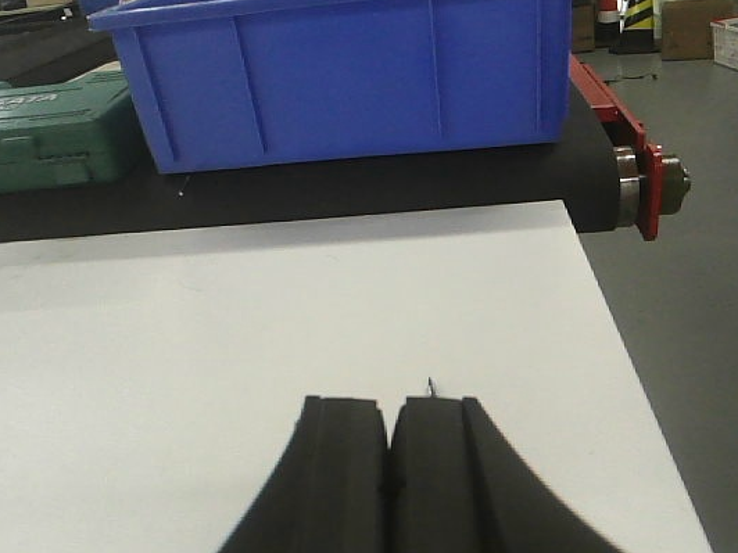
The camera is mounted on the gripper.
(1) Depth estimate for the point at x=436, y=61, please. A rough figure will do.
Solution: Approx. 67 cm.
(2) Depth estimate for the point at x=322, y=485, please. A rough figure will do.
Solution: Approx. 9 cm.
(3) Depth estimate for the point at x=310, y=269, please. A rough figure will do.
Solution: Approx. 62 cm.
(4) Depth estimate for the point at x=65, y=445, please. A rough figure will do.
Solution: Approx. 45 cm.
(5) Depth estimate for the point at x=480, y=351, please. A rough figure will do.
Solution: Approx. 48 cm.
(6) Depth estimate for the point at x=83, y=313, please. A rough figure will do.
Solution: Approx. 60 cm.
